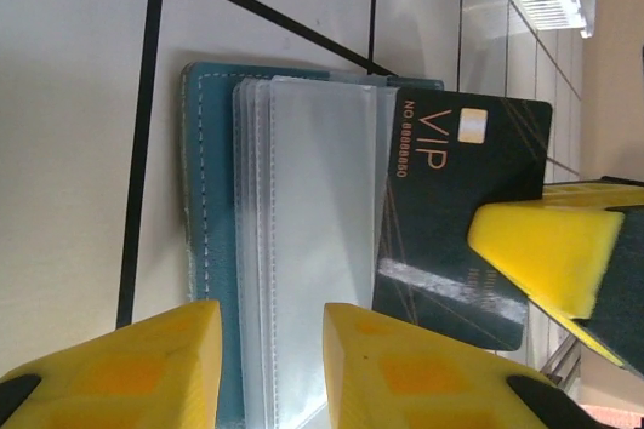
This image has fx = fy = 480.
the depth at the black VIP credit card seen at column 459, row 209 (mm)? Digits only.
158
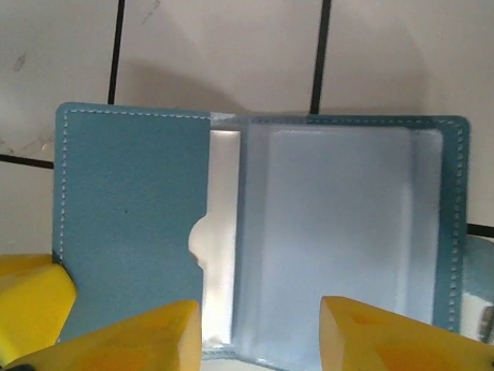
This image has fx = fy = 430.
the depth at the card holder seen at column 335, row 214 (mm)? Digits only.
160
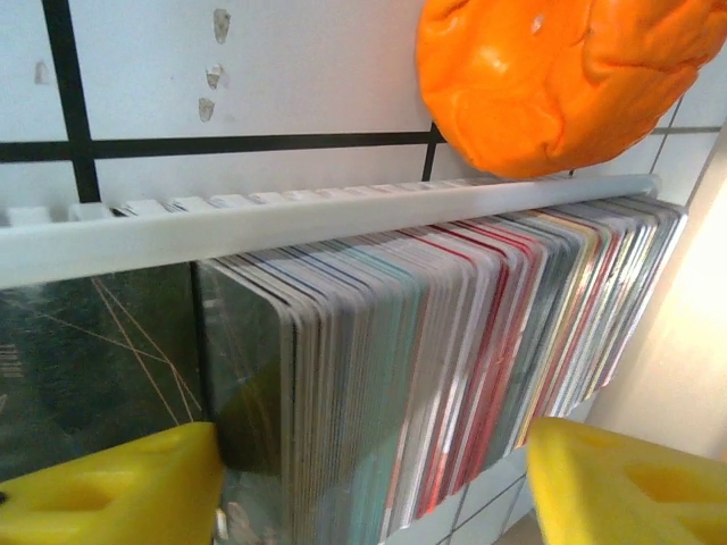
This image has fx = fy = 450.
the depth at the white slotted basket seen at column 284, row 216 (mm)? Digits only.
77
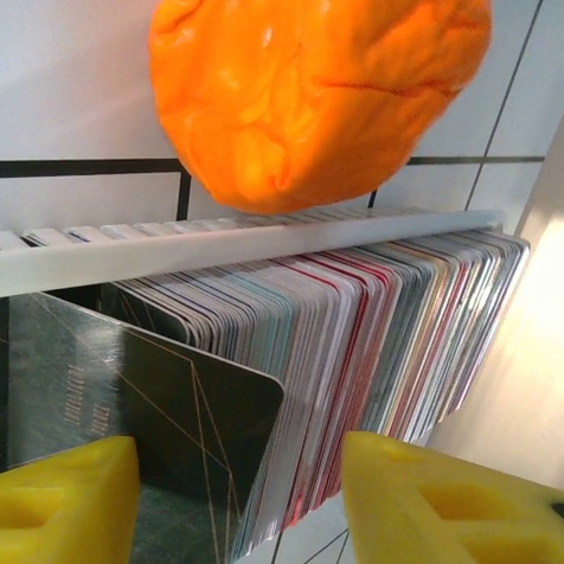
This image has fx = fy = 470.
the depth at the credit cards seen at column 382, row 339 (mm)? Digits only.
130
